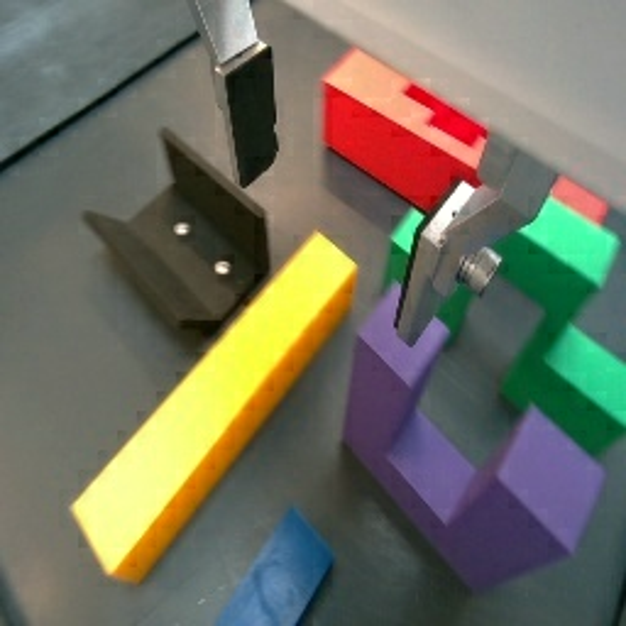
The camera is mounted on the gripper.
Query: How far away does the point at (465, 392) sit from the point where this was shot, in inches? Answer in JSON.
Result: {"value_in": 10.4}
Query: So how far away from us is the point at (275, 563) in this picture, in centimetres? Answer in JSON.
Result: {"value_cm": 19.4}
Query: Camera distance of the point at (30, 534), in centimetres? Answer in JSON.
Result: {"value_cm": 22.9}
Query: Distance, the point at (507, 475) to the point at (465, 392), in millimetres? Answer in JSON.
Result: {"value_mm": 127}
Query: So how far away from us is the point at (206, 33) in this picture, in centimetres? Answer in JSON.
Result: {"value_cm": 12.1}
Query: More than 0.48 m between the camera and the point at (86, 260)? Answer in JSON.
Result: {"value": false}
